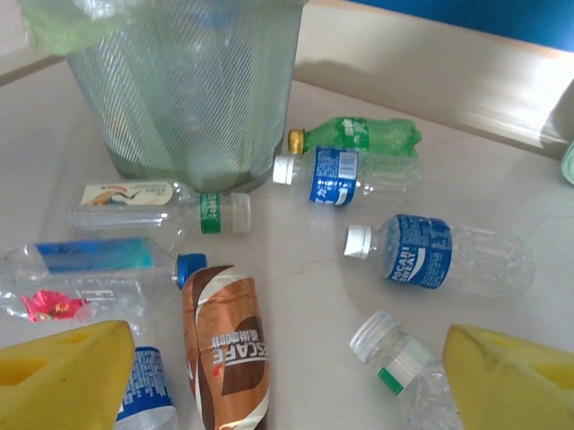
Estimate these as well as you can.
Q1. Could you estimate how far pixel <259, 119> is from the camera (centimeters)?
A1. Roughly 35 cm.

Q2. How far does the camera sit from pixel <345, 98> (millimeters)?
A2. Maybe 583 mm.

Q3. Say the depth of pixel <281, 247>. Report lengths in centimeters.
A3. It's 36 cm away.

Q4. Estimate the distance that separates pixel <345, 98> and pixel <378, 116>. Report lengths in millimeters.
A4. My estimate is 67 mm.

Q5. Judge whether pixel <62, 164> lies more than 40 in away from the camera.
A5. no

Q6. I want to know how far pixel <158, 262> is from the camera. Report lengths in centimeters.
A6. I'd estimate 29 cm.

